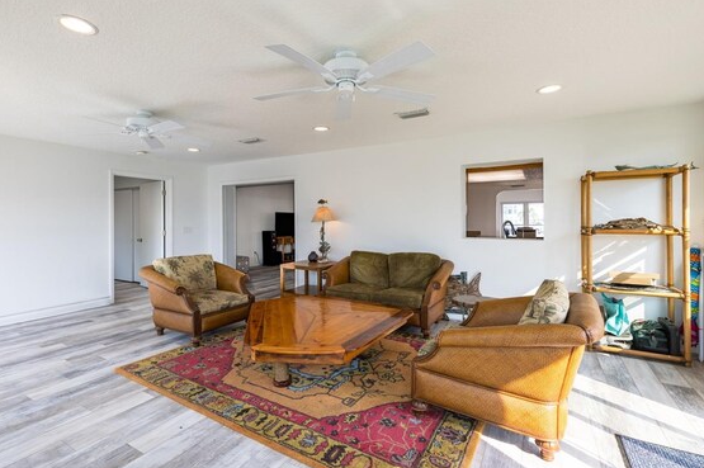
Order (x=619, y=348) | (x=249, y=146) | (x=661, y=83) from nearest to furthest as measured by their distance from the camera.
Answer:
(x=661, y=83) < (x=619, y=348) < (x=249, y=146)

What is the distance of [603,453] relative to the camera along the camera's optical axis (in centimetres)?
201

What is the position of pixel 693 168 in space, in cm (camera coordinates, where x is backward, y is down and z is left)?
(-314, -59, -301)

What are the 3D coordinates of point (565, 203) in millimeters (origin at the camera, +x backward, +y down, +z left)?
(-3971, -352, -2397)

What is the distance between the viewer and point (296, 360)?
7.55 feet

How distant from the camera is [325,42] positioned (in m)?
2.08

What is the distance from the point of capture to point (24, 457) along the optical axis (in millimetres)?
1914

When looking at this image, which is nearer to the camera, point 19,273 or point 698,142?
point 698,142

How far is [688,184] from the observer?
10.5ft

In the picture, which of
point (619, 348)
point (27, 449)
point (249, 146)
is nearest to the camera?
point (27, 449)

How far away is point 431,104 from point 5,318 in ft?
19.0

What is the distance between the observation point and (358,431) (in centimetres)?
213

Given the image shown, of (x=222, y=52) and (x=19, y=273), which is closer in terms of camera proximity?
(x=222, y=52)

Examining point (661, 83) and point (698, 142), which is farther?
point (698, 142)

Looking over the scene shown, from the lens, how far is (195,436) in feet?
6.86

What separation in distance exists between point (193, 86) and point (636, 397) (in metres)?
4.15

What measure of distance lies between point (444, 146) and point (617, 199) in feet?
6.50

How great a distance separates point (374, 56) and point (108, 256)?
5.30m

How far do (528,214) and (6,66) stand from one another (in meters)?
9.95

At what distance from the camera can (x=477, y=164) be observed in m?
4.50

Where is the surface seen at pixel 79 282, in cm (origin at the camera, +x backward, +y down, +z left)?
(-504, 71, 407)

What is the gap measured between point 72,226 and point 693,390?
717cm

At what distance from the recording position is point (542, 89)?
9.70 ft
